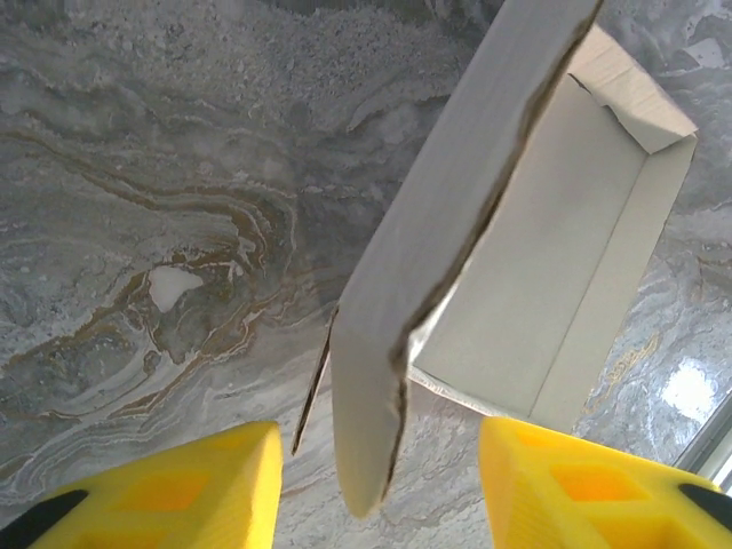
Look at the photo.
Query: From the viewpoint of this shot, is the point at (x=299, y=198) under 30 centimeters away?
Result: Yes.
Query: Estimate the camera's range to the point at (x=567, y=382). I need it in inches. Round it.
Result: Approx. 11 inches.
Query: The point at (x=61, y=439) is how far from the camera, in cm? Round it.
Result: Approx. 18 centimeters.
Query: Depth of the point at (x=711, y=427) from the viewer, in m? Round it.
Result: Approx. 0.31 meters.
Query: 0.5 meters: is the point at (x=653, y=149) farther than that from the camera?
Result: No.
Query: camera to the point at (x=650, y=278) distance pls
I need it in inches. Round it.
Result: Approx. 11 inches.
